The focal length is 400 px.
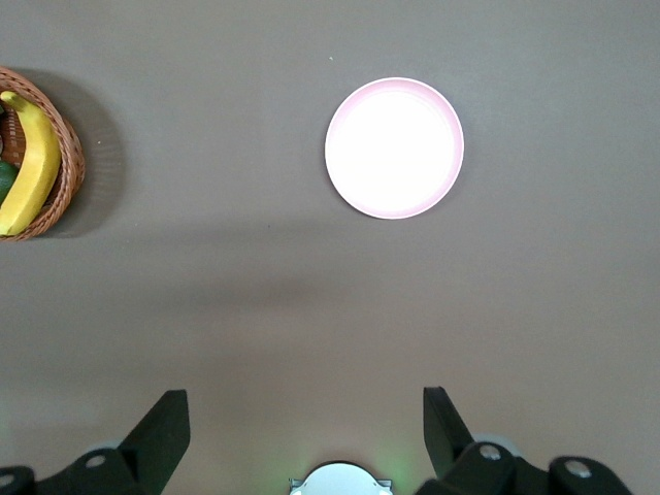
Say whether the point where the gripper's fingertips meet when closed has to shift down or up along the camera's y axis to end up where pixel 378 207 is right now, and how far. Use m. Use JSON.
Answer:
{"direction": "up", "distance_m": 0.121}

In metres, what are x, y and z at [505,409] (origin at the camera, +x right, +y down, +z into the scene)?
(0.295, 0.273, 0.673)

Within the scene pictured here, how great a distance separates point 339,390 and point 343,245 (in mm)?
252

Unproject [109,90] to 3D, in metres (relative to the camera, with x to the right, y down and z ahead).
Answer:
(-0.332, -0.238, 0.590)

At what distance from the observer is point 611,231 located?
1.968ft

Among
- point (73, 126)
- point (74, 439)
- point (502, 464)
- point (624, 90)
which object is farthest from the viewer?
point (74, 439)

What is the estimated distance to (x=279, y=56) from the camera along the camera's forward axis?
0.569m

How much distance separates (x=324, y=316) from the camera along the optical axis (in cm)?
65.1

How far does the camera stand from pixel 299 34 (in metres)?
0.562

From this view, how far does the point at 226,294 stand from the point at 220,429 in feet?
0.838

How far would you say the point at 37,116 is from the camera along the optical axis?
1.765 feet

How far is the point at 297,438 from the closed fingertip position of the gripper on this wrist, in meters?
0.609

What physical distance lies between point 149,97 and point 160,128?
47mm

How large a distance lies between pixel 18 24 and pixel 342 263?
23.24 inches

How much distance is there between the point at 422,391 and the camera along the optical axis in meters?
0.673

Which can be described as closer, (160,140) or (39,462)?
(160,140)

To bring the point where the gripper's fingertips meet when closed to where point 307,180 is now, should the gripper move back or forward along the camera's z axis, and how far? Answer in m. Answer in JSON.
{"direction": "forward", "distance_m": 0.442}

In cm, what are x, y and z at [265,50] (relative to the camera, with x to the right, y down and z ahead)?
(-9.5, -28.5, 56.8)

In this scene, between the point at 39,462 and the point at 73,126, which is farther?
the point at 39,462

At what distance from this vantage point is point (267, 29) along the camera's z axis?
0.562m

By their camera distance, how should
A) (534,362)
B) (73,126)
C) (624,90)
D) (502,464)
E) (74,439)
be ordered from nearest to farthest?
(502,464)
(624,90)
(73,126)
(534,362)
(74,439)

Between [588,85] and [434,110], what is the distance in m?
0.219

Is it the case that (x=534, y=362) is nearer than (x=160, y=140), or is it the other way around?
(x=160, y=140)

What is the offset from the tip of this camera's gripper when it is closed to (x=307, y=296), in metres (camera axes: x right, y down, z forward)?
(-0.029, 0.016, 0.481)

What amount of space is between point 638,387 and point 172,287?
0.785 metres

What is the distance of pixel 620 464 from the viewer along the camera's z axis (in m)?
0.687

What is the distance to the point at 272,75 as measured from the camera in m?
0.575
